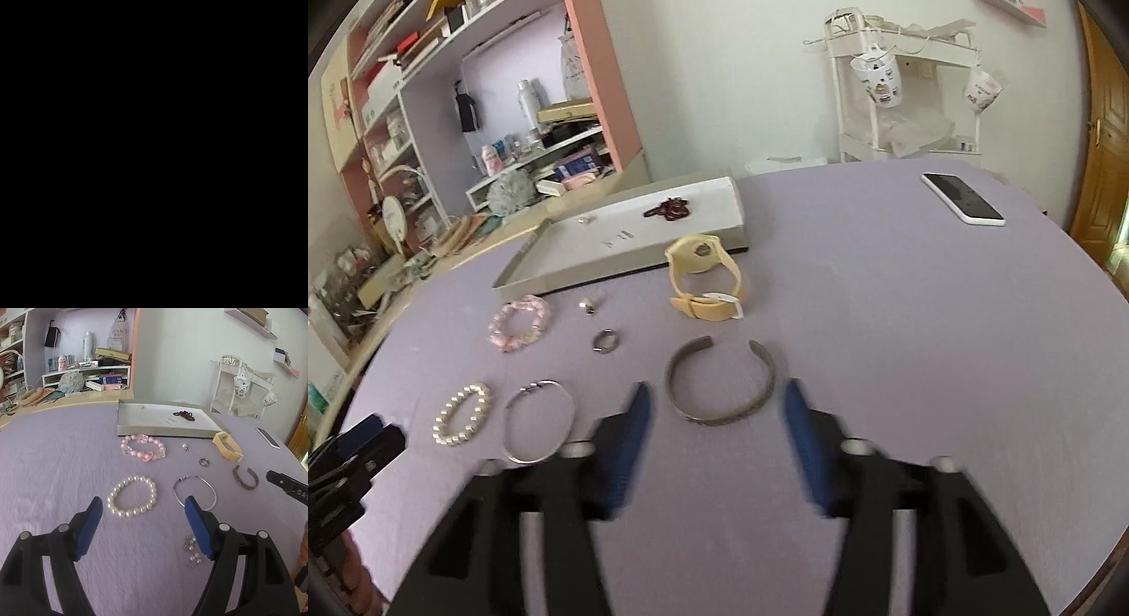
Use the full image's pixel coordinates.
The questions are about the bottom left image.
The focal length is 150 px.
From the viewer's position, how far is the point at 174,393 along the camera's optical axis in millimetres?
953

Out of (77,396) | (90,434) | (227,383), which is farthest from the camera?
(227,383)

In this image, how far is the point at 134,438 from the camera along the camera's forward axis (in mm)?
300

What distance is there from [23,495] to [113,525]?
0.16 meters

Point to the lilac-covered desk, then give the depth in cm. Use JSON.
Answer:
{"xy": [33, 460], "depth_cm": 21.6}

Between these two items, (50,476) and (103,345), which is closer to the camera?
(50,476)

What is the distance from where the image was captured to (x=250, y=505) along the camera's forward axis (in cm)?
21.4

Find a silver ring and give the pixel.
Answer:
(204, 462)

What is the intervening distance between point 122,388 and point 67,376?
0.29 m

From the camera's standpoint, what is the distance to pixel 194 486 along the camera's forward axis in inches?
9.14

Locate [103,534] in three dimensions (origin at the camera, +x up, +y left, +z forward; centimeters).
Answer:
(-8.7, 5.9, 15.2)

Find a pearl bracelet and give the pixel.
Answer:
(131, 496)

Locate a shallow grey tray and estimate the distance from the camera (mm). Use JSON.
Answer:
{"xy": [157, 429], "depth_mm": 313}

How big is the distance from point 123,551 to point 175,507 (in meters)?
0.09

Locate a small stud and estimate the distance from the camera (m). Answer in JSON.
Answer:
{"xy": [184, 447], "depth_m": 0.304}

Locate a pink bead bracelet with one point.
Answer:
(143, 447)

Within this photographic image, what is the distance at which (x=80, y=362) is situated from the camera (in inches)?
20.90

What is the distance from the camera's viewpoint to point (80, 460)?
0.24 meters

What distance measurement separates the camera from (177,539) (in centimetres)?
16.2

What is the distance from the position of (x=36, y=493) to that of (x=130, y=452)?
183 mm

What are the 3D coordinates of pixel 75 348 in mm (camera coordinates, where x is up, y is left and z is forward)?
(701, 458, 586)

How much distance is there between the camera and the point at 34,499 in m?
0.16

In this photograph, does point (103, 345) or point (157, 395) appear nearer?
point (103, 345)
